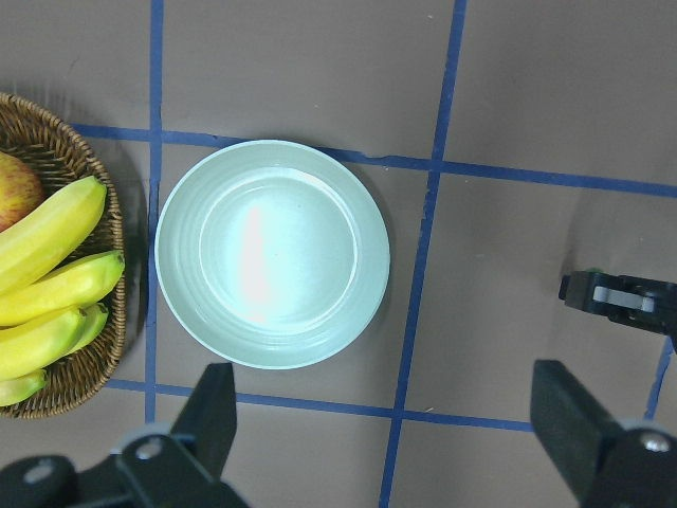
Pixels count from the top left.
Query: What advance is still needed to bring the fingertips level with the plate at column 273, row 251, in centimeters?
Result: 27.4 centimeters.
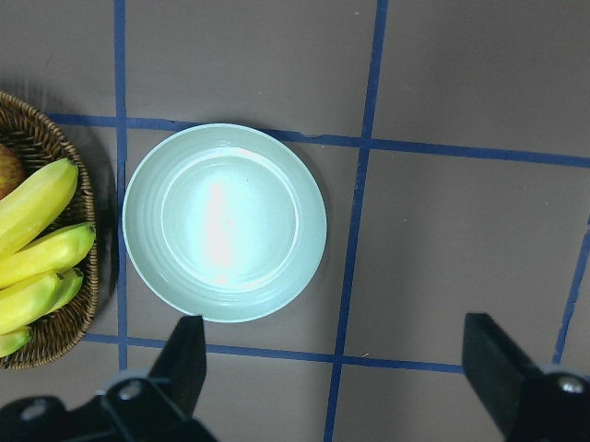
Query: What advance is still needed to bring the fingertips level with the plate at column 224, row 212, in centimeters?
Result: 27.4 centimeters.
